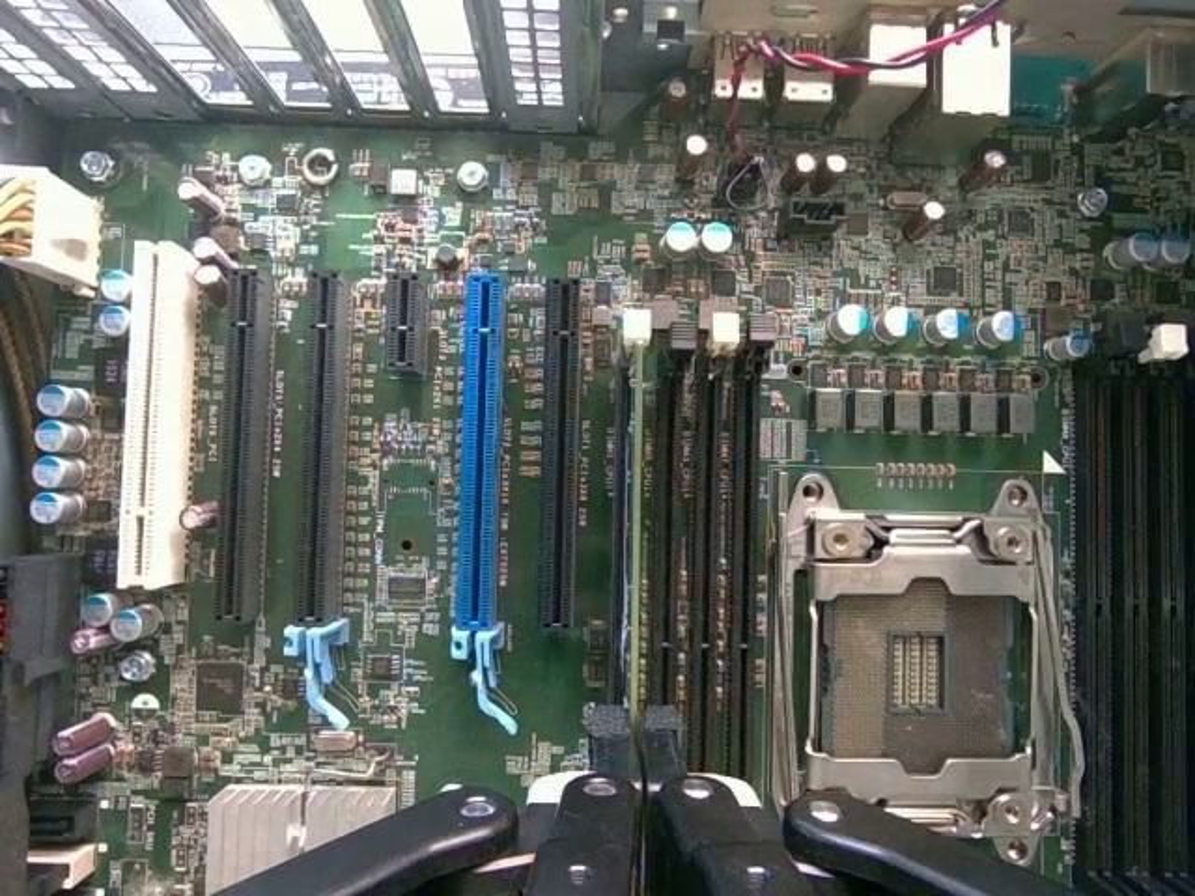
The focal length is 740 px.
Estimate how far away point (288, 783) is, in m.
0.191
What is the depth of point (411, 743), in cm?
19.2
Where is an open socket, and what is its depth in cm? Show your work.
Position in the image: (923, 646)
Endpoints: (773, 665), (1055, 672)
Span in the image = √((1055 − 773)² + (672 − 665)²) = 282 px
Actual span ≈ 7.7 cm
Distance = focal length × actual span / span in the image = 740 × 7.7 / 282 = 20.2 cm
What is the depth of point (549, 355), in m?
0.191
